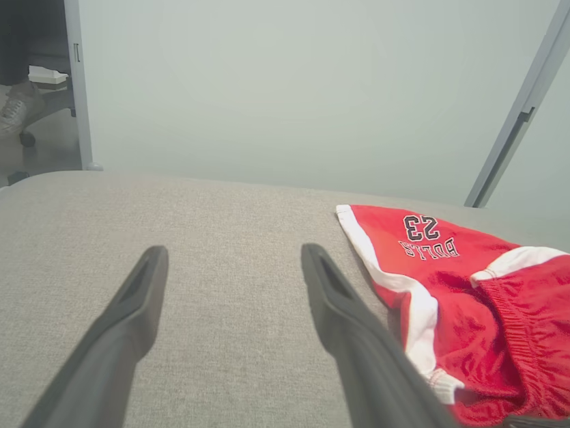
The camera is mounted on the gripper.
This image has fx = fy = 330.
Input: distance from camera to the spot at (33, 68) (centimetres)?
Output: around 144.3 cm
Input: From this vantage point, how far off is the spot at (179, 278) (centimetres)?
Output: around 29.1 cm
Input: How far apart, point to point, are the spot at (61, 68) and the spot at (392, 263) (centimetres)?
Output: around 165.9 cm
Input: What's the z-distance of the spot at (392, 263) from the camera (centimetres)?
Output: around 36.3 cm
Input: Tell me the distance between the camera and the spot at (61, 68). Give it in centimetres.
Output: around 138.8 cm
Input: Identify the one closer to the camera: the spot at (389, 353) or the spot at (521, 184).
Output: the spot at (389, 353)
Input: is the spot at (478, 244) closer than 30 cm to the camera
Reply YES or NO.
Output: NO
